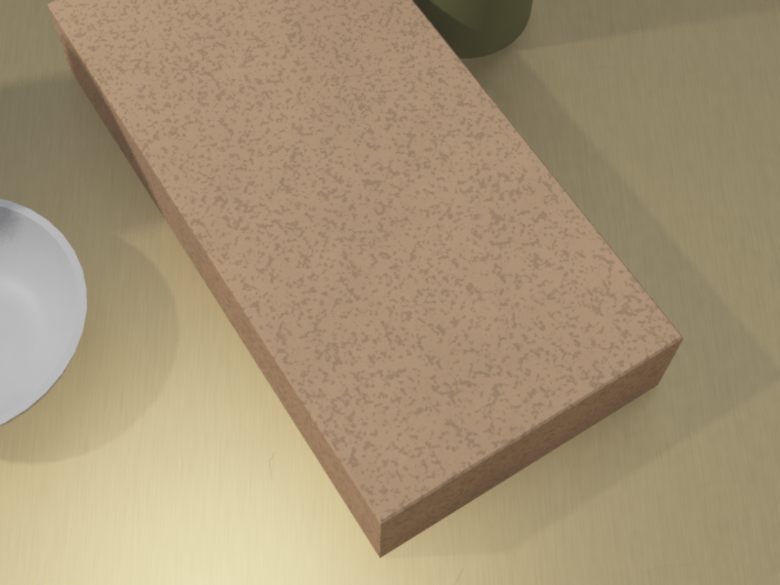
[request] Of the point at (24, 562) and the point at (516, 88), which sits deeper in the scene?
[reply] point at (516, 88)
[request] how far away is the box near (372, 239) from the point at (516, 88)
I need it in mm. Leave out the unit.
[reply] 122
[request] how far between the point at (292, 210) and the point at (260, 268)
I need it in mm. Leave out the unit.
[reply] 26
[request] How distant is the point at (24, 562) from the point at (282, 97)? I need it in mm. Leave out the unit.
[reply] 190
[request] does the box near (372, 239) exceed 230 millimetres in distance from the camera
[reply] Yes
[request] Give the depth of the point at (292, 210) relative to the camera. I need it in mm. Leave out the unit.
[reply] 445
